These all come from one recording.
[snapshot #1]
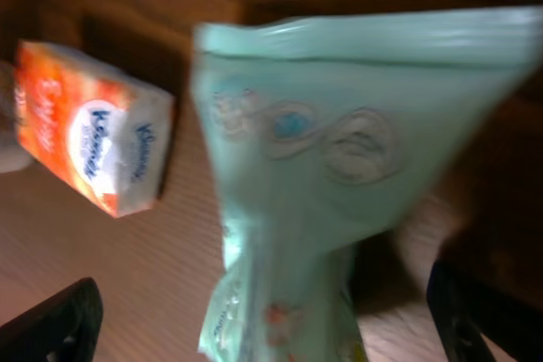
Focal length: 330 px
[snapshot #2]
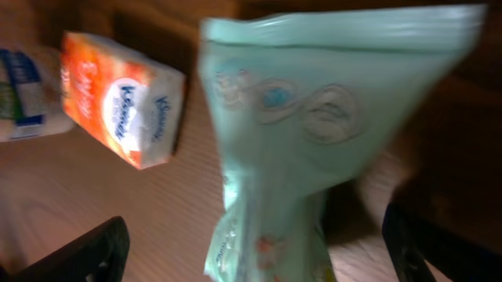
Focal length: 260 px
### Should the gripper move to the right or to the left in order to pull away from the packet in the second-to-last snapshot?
Right

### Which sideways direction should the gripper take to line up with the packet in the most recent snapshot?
Left

